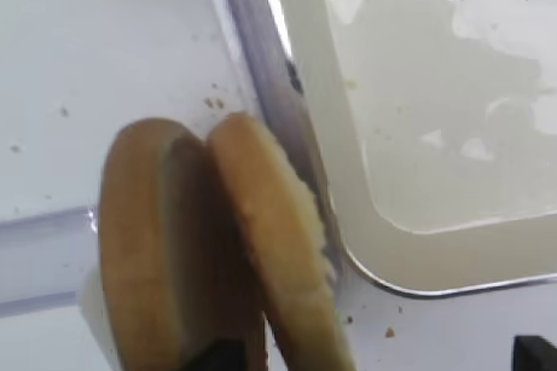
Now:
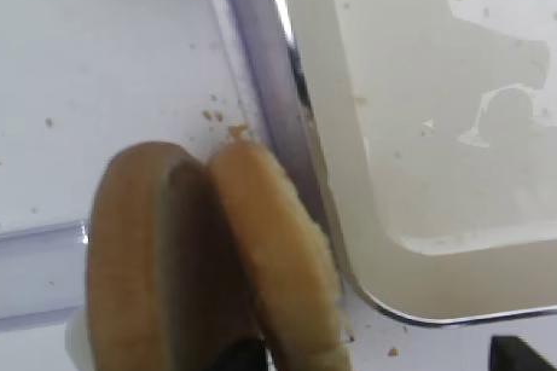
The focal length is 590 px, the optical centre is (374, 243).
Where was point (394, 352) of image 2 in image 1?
[390, 333]
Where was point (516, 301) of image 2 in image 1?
[501, 271]
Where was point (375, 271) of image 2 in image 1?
[367, 247]
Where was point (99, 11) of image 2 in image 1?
[109, 6]
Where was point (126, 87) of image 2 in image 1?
[133, 77]
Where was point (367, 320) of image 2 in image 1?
[363, 301]
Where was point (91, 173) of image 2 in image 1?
[101, 160]
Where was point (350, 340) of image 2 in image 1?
[349, 321]
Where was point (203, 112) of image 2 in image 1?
[205, 100]
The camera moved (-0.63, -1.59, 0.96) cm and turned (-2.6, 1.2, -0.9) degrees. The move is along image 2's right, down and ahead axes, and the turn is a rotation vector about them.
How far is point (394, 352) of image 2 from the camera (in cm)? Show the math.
Same point in image 1: (390, 333)
Lens distortion: small
Corrected for the turn = (390, 333) rotated by (2.6, -1.2, 0.9) degrees = (376, 306)
Disparity in y = 306 - 352 = -46 px
Pixels from centre = 306 - 243 = 63 px
Depth = (focal length * move down - pixels from centre * move ahead) / disparity = (590 * (-1.59) - 63 * 0.96) / (-46) = (-938.1 - 60.48) / (-46) = -998.58 / (-46) = 21.7 cm
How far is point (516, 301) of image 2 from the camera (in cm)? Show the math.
Same point in image 1: (501, 271)
Lens distortion: small
Corrected for the turn = (501, 271) rotated by (2.6, -1.2, 0.9) degrees = (488, 246)
Disparity in y = 246 - 301 = -55 px
Pixels from centre = 246 - 243 = 3 px
Depth = (focal length * move down - pixels from centre * move ahead) / disparity = (590 * (-1.59) - 3 * 0.96) / (-55) = (-938.1 - 2.88) / (-55) = -940.98 / (-55) = 17.1 cm
